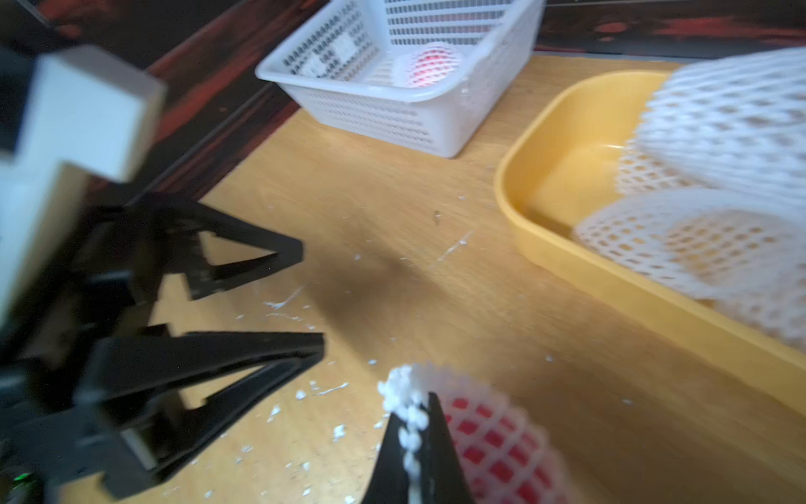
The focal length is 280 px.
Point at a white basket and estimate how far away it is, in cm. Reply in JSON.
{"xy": [328, 65], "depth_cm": 47.7}
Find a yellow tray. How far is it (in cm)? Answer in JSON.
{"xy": [555, 174], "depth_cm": 27.1}
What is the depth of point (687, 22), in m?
0.297
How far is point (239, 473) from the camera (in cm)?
22.8
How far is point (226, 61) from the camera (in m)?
0.514
